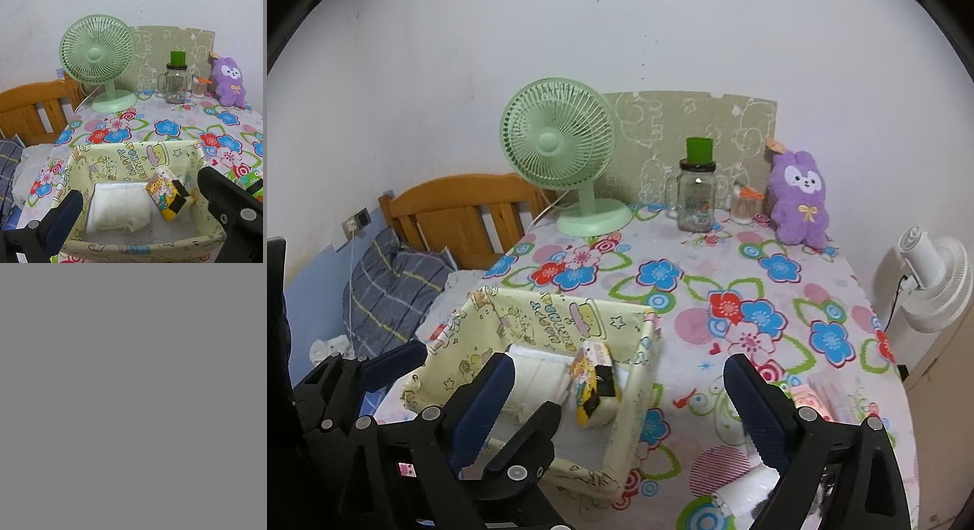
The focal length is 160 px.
Measure the colourful bear-print tissue pack located at (x=166, y=197) to the small swab jar located at (x=197, y=89), straight line. Report lengths in m.
approximately 0.495 m

Measure the wooden headboard located at (x=25, y=111) to the green fan located at (x=99, y=62), straight line. Report lengths in m.
approximately 0.585 m

Measure the purple plush located at (x=229, y=82) to the spot at (x=168, y=109), straight line. Report lengths in m.
approximately 0.273 m

